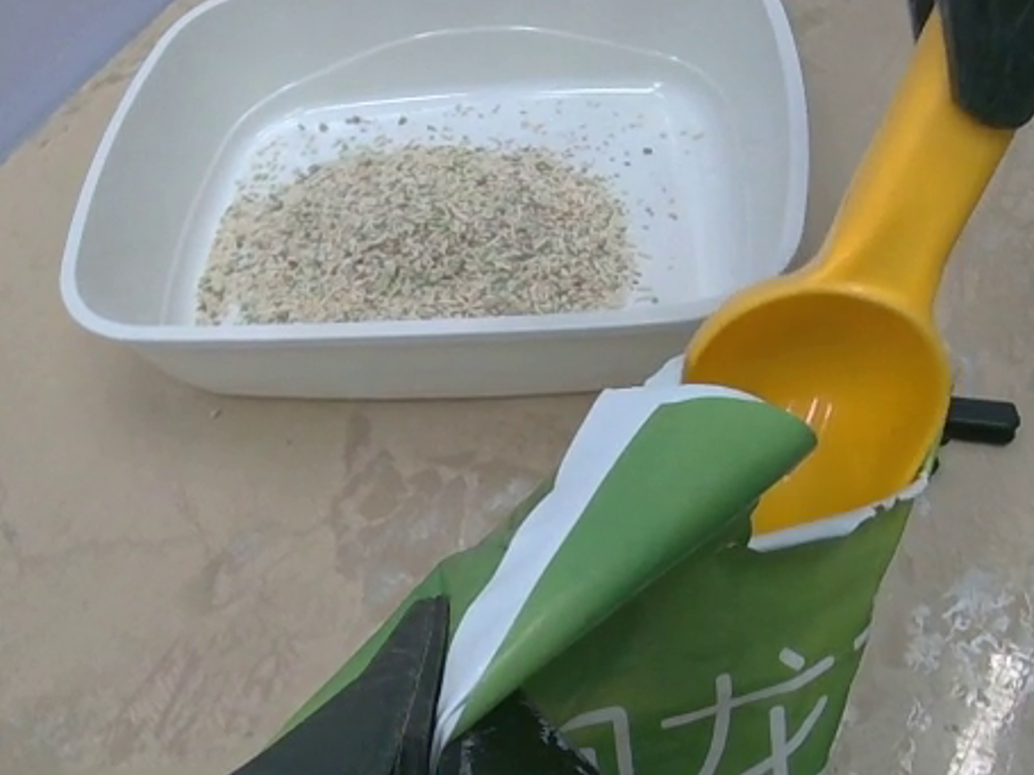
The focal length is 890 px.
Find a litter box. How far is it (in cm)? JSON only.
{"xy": [651, 48], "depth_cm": 52.9}
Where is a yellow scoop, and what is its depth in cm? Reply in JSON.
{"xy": [832, 339], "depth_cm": 19.0}
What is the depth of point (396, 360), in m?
0.40
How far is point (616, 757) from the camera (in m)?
0.15
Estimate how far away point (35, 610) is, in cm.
43.0
